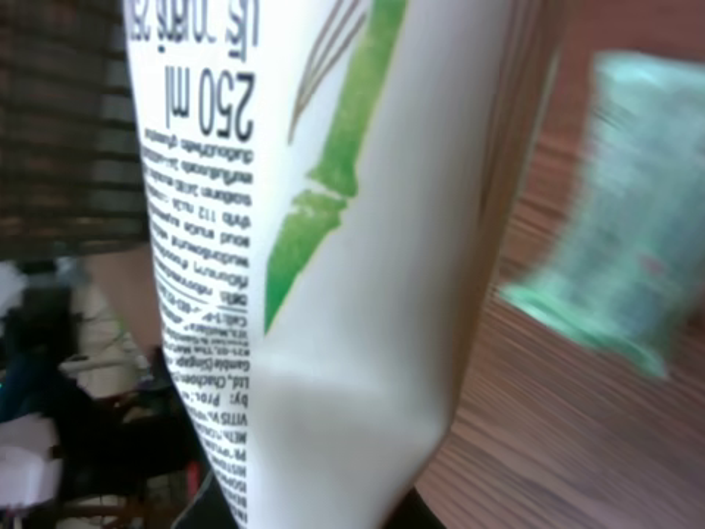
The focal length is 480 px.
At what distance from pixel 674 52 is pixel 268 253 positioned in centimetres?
25.3

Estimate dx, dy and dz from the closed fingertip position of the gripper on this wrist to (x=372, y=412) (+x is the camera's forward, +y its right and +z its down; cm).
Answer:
(-2.3, 1.2, -1.2)

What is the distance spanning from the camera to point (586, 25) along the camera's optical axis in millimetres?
259

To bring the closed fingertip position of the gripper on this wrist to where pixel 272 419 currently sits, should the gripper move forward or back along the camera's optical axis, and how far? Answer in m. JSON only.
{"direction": "back", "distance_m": 0.024}

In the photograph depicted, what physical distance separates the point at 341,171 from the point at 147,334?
0.678 meters

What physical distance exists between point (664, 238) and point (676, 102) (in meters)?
0.063

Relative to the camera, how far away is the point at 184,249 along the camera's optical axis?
0.215 ft

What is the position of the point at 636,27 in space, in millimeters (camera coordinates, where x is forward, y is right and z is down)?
(244, 138, -116)

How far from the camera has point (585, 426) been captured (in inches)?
10.14

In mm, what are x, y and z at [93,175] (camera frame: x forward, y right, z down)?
(522, -300, -103)

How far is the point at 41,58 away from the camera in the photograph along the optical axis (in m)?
0.434

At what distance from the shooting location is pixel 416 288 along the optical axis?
0.068 meters

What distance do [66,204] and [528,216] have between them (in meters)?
0.489

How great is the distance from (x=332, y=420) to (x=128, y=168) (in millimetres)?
563

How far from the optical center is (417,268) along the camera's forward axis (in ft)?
0.218

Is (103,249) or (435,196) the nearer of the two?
(435,196)

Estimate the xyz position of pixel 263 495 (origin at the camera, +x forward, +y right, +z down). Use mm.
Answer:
(70, -13, 35)

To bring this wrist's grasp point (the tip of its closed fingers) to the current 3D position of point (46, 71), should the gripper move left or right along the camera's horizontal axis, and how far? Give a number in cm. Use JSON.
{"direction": "left", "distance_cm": 29.4}

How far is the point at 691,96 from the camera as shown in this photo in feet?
0.751

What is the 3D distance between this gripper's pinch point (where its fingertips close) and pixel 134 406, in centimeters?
46.3

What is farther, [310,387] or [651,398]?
[651,398]

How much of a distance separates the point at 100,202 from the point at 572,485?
53.7 cm

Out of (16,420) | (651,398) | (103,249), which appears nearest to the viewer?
(651,398)

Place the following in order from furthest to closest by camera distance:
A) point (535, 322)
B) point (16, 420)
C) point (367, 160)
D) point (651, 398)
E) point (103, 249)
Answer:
point (103, 249) > point (16, 420) > point (535, 322) > point (651, 398) > point (367, 160)

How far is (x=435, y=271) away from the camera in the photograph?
67mm

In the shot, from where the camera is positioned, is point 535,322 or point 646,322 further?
point 535,322

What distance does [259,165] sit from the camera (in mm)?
60
